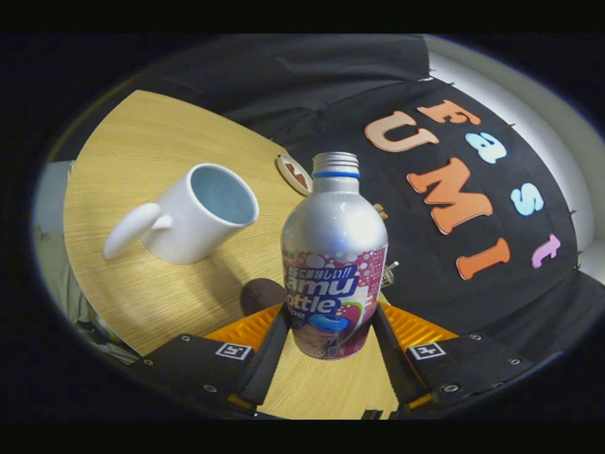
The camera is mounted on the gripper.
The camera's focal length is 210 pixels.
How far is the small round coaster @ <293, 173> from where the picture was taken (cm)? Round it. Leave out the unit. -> 66
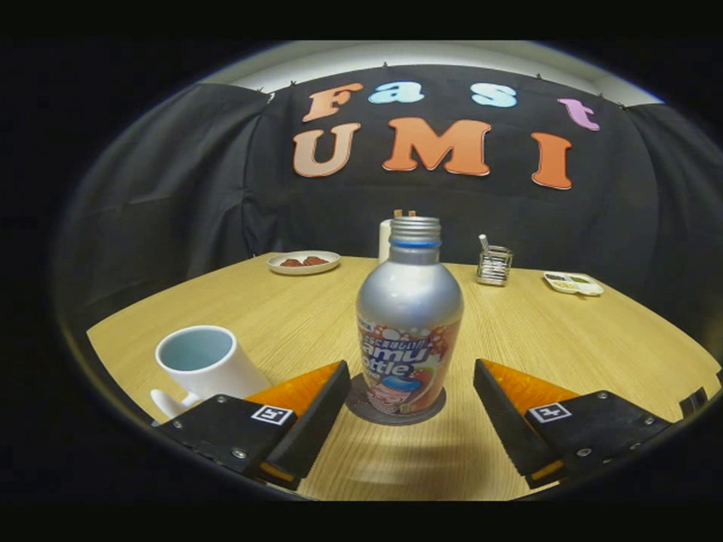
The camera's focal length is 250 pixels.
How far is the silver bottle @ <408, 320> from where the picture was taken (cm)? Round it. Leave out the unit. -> 13
